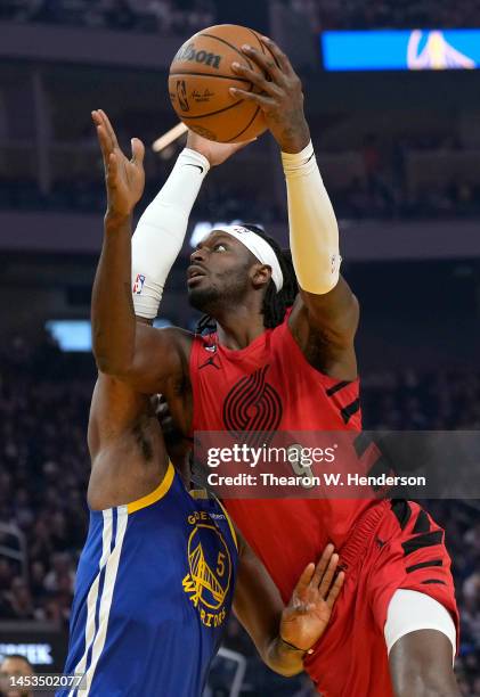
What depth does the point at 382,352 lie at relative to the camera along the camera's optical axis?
2420cm

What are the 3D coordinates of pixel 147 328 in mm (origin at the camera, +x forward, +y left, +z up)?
(4117, 333, 72)

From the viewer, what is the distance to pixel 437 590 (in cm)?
392

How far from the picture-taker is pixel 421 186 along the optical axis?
2394 centimetres

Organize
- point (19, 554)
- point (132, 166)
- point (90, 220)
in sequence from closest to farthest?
point (132, 166) < point (19, 554) < point (90, 220)

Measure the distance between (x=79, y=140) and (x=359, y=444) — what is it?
66.3 feet

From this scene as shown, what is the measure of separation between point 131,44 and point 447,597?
1924cm

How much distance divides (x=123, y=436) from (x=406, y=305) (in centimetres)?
2087

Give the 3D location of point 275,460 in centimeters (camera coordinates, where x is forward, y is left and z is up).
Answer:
(422, -13, -41)

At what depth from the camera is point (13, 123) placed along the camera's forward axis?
2344 cm

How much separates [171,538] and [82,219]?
17.1 meters

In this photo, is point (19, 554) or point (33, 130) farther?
point (33, 130)

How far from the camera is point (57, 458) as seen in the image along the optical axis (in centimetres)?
1845

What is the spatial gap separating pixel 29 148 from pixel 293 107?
63.8 feet

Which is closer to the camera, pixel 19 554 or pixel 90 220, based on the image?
pixel 19 554

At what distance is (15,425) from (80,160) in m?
6.17

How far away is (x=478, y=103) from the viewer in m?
24.7

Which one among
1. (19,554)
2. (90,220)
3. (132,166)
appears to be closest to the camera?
(132,166)

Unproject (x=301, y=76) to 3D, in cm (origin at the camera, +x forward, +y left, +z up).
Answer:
(2308, -124, 549)

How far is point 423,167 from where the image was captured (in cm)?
2419

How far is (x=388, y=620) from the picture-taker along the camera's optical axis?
12.7ft

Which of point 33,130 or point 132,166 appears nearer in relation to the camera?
point 132,166

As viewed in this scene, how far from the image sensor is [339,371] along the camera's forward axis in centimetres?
414
